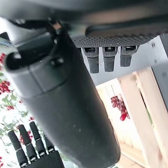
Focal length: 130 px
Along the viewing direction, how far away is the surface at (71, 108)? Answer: roughly 6.9 centimeters
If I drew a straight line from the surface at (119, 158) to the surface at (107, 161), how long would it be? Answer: roughly 1.7 centimeters
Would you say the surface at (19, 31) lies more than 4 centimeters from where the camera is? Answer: yes
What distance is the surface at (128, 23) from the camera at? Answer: roughly 5.3 centimeters
